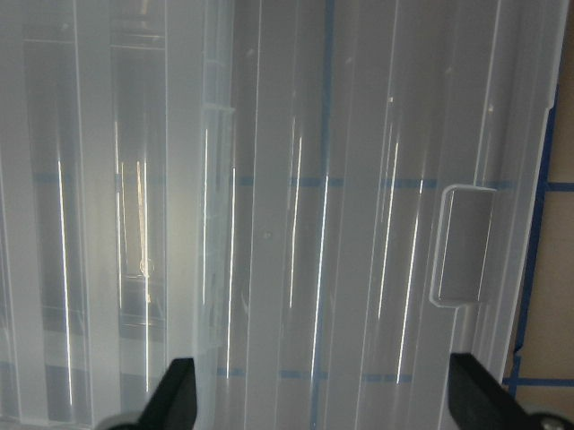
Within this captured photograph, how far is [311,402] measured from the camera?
0.52m

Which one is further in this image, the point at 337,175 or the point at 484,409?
the point at 337,175

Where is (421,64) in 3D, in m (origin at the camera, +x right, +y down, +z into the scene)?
(0.137, -0.156, 0.433)

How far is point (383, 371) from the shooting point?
507mm

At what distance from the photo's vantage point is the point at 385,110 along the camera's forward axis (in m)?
0.44

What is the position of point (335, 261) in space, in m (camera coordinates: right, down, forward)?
(0.054, 0.053, 0.480)

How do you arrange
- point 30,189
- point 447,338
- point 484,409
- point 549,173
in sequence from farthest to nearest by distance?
point 447,338, point 549,173, point 30,189, point 484,409

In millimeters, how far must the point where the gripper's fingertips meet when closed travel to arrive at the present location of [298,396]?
396

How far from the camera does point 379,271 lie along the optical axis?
1.578 feet

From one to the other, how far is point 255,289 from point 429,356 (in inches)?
8.81

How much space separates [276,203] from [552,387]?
0.40 m

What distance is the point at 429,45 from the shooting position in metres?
0.43

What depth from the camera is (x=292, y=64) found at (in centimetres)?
43.8

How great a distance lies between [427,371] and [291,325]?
175 millimetres

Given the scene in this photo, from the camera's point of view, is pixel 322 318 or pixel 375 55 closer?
pixel 375 55

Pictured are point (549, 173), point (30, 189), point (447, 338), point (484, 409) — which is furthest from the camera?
point (447, 338)

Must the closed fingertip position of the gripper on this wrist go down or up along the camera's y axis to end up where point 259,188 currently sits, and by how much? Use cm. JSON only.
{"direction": "up", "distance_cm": 8.7}

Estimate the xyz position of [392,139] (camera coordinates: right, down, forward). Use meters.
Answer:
(0.111, -0.082, 0.449)

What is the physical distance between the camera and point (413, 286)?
48.3 cm

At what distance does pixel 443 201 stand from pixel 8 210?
0.46m

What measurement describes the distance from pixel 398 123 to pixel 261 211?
17.8 centimetres

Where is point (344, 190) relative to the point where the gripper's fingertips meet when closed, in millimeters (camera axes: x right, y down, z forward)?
(50, -85, 303)

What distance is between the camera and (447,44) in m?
0.43

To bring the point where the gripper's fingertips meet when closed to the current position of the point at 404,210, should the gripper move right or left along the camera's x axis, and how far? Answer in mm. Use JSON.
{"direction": "right", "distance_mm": 117}

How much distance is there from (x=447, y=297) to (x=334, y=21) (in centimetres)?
33.0

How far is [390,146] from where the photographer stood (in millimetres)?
451

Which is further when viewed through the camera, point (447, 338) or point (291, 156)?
point (447, 338)
